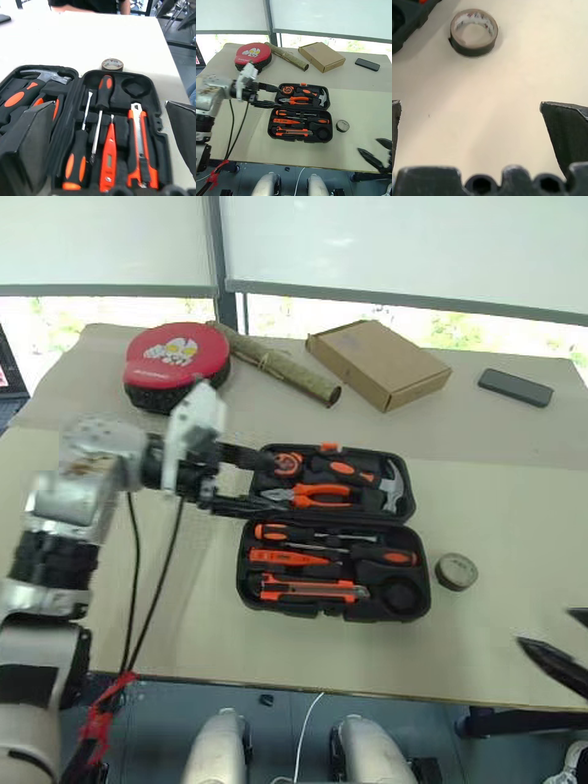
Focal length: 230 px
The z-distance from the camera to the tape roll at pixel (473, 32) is 10 inches.
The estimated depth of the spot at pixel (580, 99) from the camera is 9 inches.
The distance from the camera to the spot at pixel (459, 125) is 8 inches.
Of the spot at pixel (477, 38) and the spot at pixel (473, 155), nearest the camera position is the spot at pixel (473, 155).
